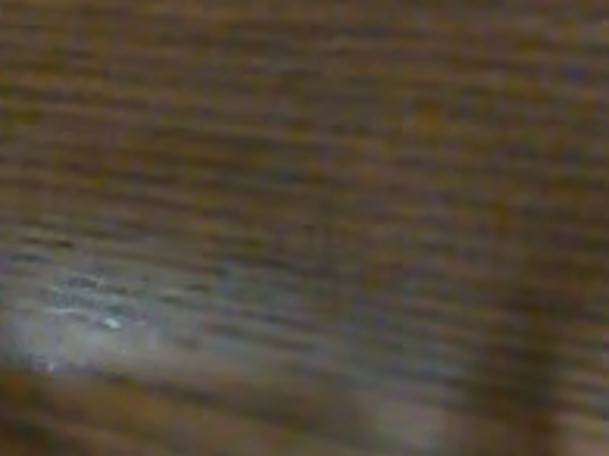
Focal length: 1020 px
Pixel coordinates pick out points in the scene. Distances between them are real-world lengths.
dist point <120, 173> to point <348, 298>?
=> It's about 2.5 centimetres.
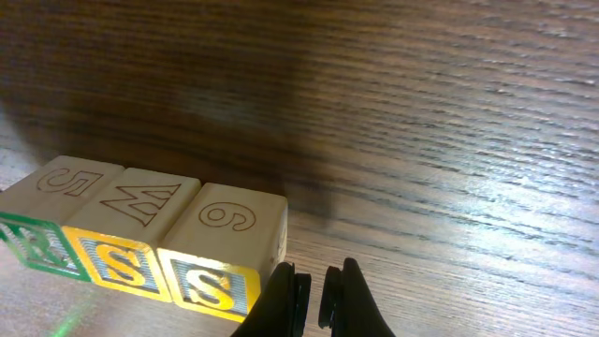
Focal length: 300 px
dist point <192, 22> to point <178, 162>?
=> It's about 4.9 centimetres.
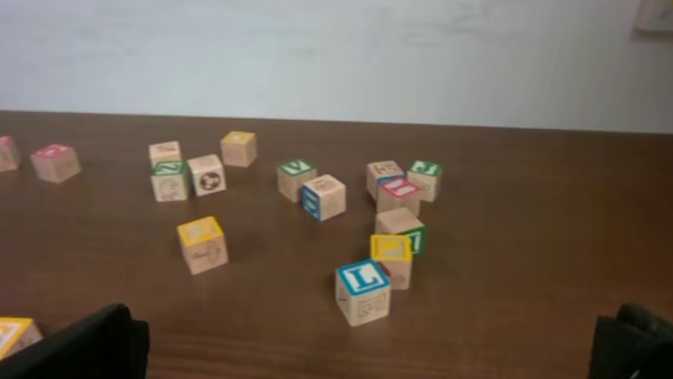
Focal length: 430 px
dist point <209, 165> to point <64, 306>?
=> It's about 18.0 centimetres.
